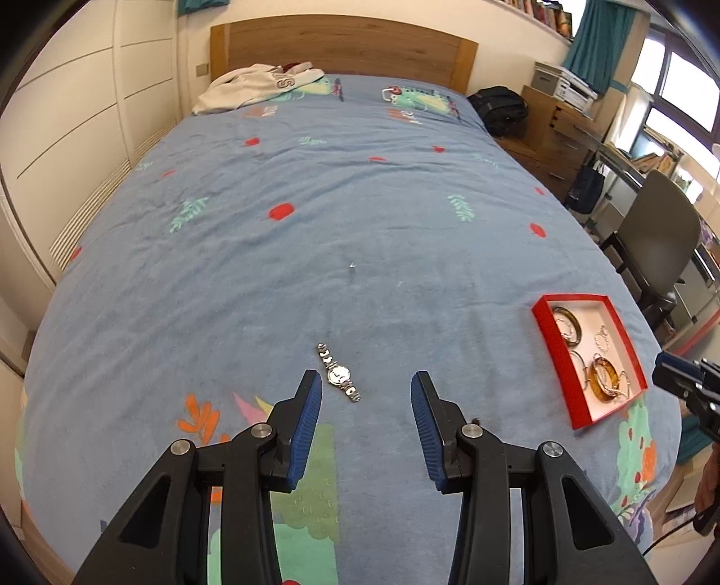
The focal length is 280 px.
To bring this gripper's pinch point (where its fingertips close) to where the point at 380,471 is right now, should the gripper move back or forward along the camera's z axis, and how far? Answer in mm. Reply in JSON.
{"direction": "forward", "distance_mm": 106}

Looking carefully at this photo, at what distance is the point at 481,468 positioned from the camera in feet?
0.197

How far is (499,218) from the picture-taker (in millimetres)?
530

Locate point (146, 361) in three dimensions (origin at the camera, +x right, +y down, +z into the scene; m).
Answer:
(-0.267, 0.067, 0.255)

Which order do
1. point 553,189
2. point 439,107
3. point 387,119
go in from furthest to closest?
point 553,189
point 439,107
point 387,119

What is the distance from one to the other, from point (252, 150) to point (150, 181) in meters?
0.282

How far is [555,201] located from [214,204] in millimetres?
970

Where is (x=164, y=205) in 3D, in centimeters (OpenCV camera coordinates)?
(-40.6, -20.4, 42.6)

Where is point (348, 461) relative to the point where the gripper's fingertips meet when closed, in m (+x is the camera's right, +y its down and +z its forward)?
(-0.016, 0.115, 0.108)

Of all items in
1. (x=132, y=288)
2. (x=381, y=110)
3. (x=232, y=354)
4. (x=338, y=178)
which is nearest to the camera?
(x=232, y=354)

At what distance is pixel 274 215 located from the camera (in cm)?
42.3

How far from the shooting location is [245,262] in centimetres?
35.8

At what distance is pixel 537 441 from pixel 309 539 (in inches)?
10.78

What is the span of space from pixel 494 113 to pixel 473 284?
4.906 ft

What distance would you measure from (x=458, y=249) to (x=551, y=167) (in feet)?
5.546

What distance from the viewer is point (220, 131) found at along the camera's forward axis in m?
0.672

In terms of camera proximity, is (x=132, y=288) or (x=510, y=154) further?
(x=510, y=154)

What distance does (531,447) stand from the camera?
25.5cm

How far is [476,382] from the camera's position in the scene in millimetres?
298

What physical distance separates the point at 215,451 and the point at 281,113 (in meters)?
1.064

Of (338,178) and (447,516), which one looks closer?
(447,516)

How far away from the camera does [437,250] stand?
0.421 metres

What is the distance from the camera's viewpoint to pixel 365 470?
23.5 cm

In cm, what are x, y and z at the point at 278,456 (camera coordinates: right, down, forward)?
(-2.5, 4.3, 6.8)

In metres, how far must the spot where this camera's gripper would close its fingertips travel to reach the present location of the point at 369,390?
0.162

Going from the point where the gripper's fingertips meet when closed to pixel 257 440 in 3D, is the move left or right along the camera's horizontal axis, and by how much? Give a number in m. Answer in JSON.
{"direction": "left", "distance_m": 0.032}
